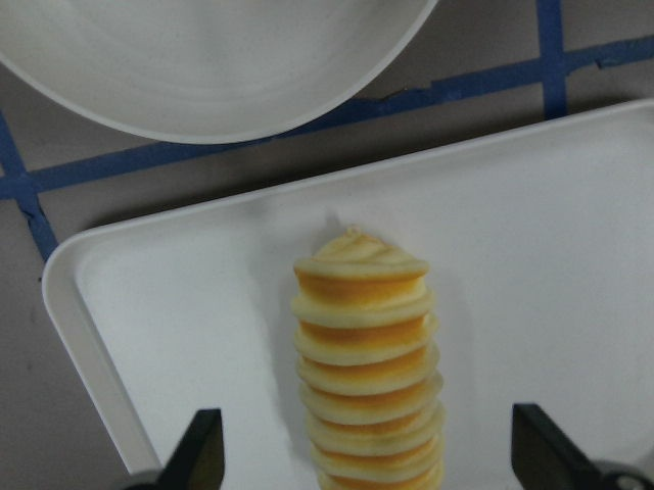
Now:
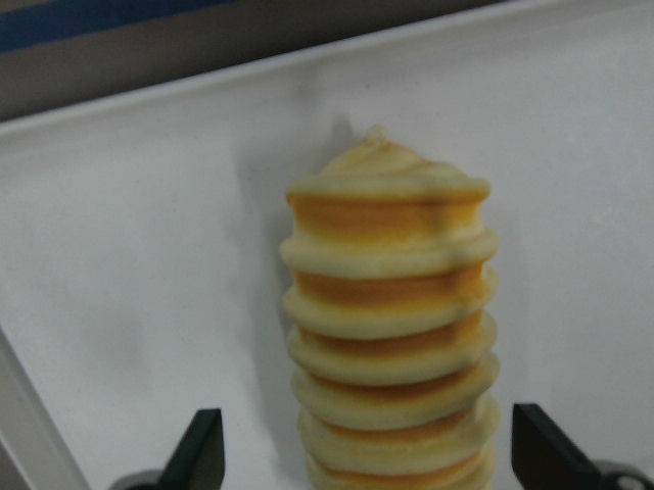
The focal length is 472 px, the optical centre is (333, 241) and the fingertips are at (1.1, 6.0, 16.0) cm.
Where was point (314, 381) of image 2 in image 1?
[312, 391]
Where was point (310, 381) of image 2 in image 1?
[310, 391]
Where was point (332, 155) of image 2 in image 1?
[324, 241]
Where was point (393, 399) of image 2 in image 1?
[364, 404]
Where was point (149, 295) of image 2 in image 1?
[203, 327]
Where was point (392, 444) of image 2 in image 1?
[364, 435]
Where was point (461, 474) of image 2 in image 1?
[415, 457]
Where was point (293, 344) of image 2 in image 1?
[299, 366]
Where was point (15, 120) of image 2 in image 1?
[122, 222]
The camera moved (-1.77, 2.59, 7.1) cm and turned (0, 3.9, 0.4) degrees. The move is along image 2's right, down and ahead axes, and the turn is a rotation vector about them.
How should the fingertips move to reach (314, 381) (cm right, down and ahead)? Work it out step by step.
Same point in image 1: (312, 391)
Lens distortion: small
Corrected for the turn = (312, 391) rotated by (0, -3.9, -0.4) degrees = (281, 392)
Disparity in x = 281 − 314 = -33 px
Pixels from centre = 281 − 333 = -52 px
Depth = (focal length × move right − pixels from centre × move ahead) ÷ disparity = (472 × (-1.77) − (-52) × 7.1) ÷ (-33) = (-835.44 − (-369.2)) ÷ (-33) = -466.24 ÷ (-33) = 14.1 cm
Right of the camera = (x − centre x) × depth ÷ focal length = (314 − 333) × 14.1 ÷ 472 = -0.6 cm
Down from the camera = (y − centre y) × depth ÷ focal length = (381 − 241) × 14.1 ÷ 472 = 4.2 cm
From the fingertips = (right, down, depth) − fingertips = (-0.6, 4.2, 14.1) − (1.1, 6.0, 16.0) = (-1.7, -1.8, -1.9) cm
Would the fingertips close on that exact spot? no
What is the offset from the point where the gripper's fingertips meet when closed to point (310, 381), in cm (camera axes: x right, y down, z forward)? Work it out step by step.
Same point in image 1: (310, 391)
Lens distortion: small
Corrected for the turn = (310, 391) rotated by (0, -3.9, -0.4) degrees = (279, 392)
Disparity in x = 279 − 310 = -31 px
Pixels from centre = 279 − 333 = -54 px
Depth = (focal length × move right − pixels from centre × move ahead) ÷ disparity = (472 × (-1.77) − (-54) × 7.1) ÷ (-31) = (-835.44 − (-383.4)) ÷ (-31) = -452.04 ÷ (-31) = 14.6 cm
Right of the camera = (x − centre x) × depth ÷ focal length = (310 − 333) × 14.6 ÷ 472 = -0.7 cm
Down from the camera = (y − centre y) × depth ÷ focal length = (381 − 241) × 14.6 ÷ 472 = 4.3 cm
From the fingertips = (right, down, depth) − fingertips = (-0.7, 4.3, 14.6) − (1.1, 6.0, 16.0) = (-1.8, -1.7, -1.4) cm
Would the fingertips close on that exact spot? no
